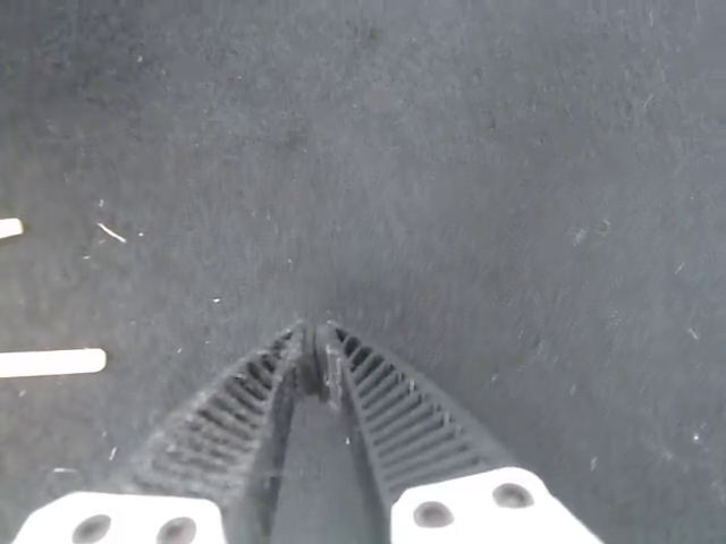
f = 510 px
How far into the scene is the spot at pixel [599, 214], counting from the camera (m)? 0.157 metres.
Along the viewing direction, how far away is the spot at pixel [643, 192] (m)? 0.160 metres.
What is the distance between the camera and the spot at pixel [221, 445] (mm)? 89 millimetres.
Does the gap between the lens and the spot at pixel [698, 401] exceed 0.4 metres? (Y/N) N.
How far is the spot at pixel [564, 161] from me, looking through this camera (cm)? 15.8 centimetres.
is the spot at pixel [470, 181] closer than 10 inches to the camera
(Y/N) Y.
